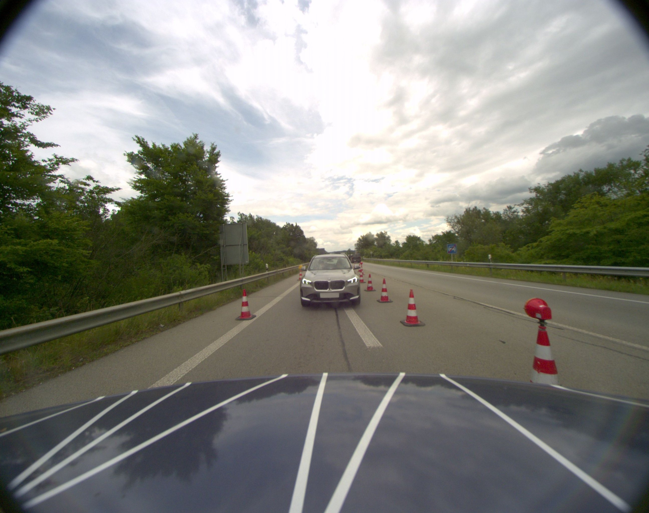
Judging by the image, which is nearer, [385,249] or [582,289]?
[582,289]

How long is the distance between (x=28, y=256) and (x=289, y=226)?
140 feet

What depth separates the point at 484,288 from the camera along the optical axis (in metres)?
10.0

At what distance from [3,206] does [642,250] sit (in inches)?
851

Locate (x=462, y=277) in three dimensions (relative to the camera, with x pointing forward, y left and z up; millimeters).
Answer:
(14410, -8642, -1145)

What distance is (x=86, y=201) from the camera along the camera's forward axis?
7.17 meters

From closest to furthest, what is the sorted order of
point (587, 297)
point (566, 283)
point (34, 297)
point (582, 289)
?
point (34, 297) < point (587, 297) < point (582, 289) < point (566, 283)

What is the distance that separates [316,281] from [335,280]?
21.2 inches

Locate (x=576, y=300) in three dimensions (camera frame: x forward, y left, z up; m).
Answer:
(7.12, -7.82, -1.28)

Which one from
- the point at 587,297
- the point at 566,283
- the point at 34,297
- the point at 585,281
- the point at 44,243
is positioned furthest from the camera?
the point at 585,281

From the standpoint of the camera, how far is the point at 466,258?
23472mm

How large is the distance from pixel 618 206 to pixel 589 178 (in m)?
55.4

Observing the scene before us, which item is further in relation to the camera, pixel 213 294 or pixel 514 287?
pixel 514 287

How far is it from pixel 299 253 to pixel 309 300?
39891mm

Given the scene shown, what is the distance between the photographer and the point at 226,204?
13.5 m

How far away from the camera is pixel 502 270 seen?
12836 mm

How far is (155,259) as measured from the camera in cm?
1306

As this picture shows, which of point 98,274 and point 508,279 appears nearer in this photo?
point 98,274

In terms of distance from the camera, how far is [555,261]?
14.1m

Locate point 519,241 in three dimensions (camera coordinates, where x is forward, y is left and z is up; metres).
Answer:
(52.05, -44.31, 3.93)

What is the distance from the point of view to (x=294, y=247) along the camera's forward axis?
1817 inches

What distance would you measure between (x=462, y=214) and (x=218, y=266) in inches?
1724

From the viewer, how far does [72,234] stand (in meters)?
5.52
